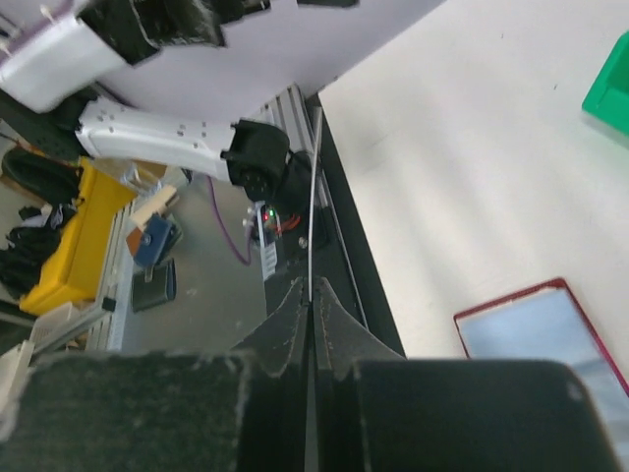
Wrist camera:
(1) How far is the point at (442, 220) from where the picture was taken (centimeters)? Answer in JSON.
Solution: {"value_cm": 43.9}
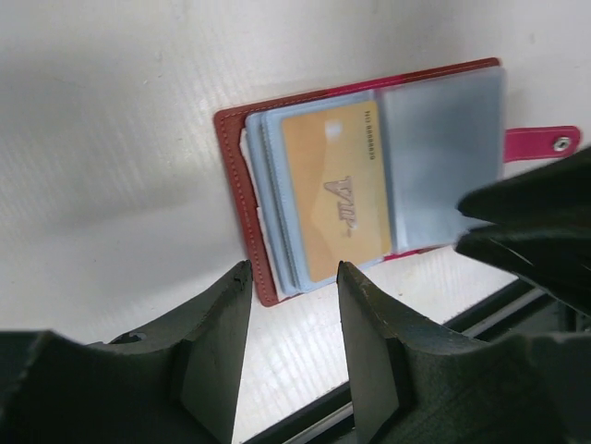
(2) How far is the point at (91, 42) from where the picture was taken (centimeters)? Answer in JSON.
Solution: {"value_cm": 14.0}
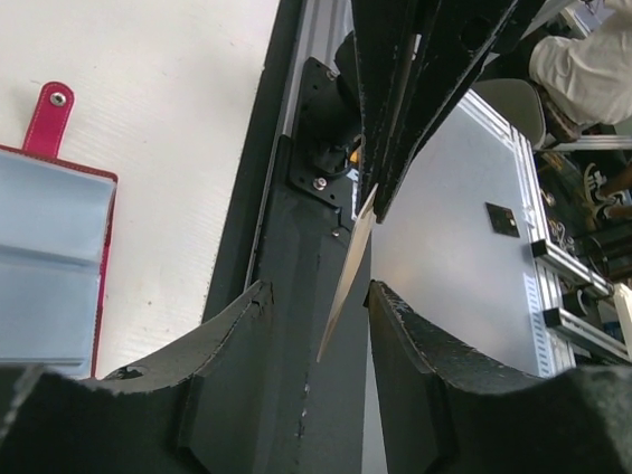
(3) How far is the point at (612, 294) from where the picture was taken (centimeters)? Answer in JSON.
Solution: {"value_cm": 85.6}
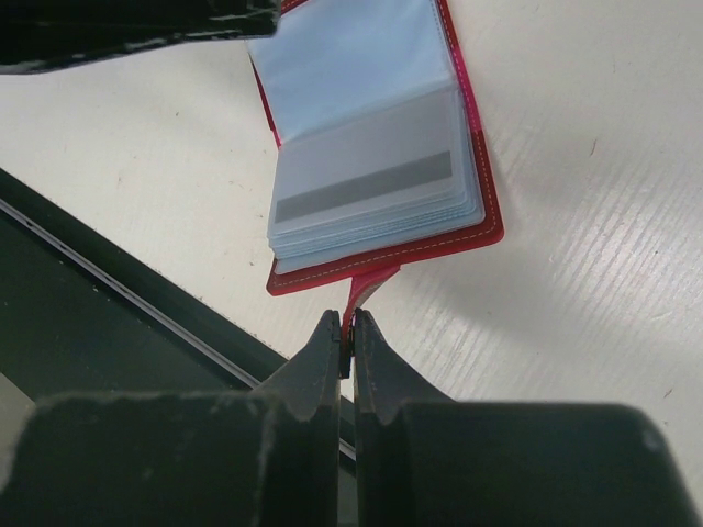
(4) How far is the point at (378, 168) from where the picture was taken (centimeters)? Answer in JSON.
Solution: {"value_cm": 18.5}
